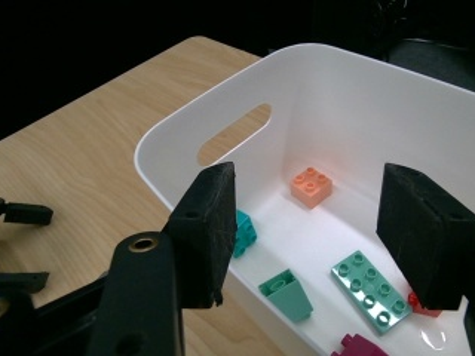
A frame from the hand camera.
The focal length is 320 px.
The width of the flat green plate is 33 millimetres.
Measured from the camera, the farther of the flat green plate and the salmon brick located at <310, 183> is the salmon brick.
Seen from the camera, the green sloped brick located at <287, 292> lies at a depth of 261 millimetres.
